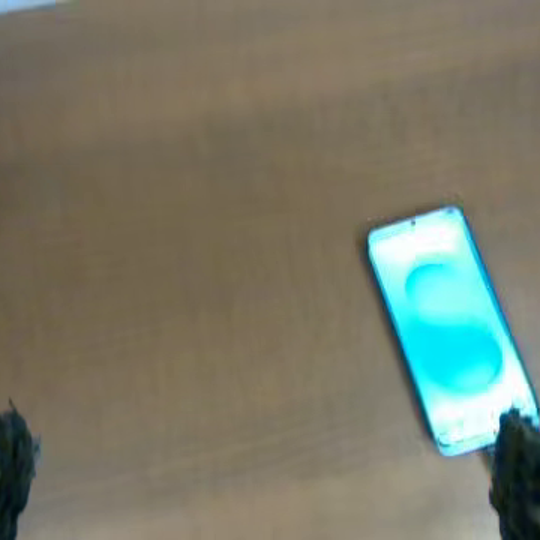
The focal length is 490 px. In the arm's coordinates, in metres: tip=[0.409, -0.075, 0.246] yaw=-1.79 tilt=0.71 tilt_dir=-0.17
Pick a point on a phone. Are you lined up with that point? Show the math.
Phone: at (452, 330)
Where the gripper would land if lowered straight down: (284, 411)
Gap right in the image: about 0.118 m
Gap up in the image: about 0.055 m
Image right, in the arm's axes = (cos(yaw), sin(yaw)) = (cos(-1.79), sin(-1.79)) = (-0.217, -0.976)
Image up, in the arm's axes = (-sin(yaw), cos(yaw)) = (0.976, -0.217)
Move = gap right * image right + gap up * image up = 0.118 * (-0.217, -0.976) + 0.055 * (0.976, -0.217) = (0.028, -0.127) m
Goal = tip + move = (0.409, -0.075) + (0.028, -0.127) = (0.437, -0.202) m
Length of the move = sqrt(0.028^2 + (-0.127)^2) = 0.130 m
Lined up (within 0.02 m)? 0.130 >= 0.02, so no
